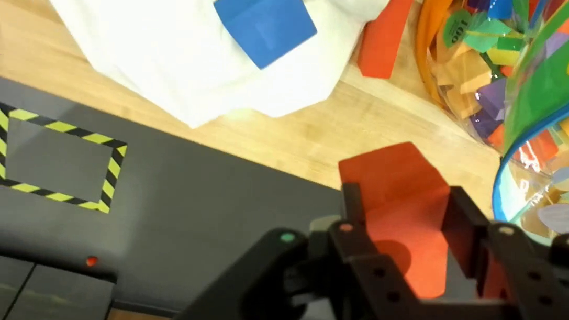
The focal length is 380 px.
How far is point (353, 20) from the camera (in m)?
0.459
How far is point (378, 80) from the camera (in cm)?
52.6
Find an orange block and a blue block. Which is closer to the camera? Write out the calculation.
Orange block: pixel (403, 185), depth ≈ 16.2 cm
Blue block: pixel (261, 11), depth ≈ 35.8 cm
Comparison: 16.2 < 35.8
Closer to the camera: orange block
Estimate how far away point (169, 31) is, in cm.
41.3
